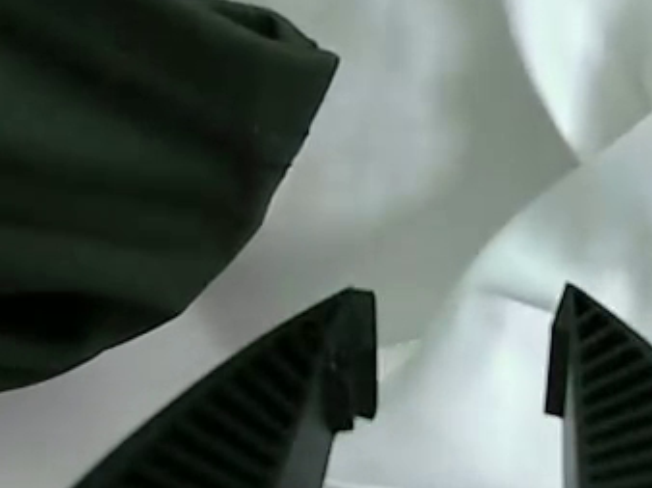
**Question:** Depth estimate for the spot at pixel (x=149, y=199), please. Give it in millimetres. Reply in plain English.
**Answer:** Looking through the camera, the spot at pixel (x=149, y=199) is about 138 mm away.

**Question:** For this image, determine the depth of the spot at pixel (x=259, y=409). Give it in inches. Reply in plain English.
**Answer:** The spot at pixel (x=259, y=409) has a depth from the camera of 4 in.

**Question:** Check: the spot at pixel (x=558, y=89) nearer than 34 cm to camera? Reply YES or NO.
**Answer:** YES

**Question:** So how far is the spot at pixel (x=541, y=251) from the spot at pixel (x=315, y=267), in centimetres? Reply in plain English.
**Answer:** As the crow flies, the spot at pixel (x=541, y=251) to the spot at pixel (x=315, y=267) is 4 cm.

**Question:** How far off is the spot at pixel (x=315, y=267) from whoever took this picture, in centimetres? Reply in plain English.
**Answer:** Relative to the camera, the spot at pixel (x=315, y=267) sits at a depth of 16 cm.

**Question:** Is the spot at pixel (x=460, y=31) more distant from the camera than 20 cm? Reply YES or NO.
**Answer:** NO

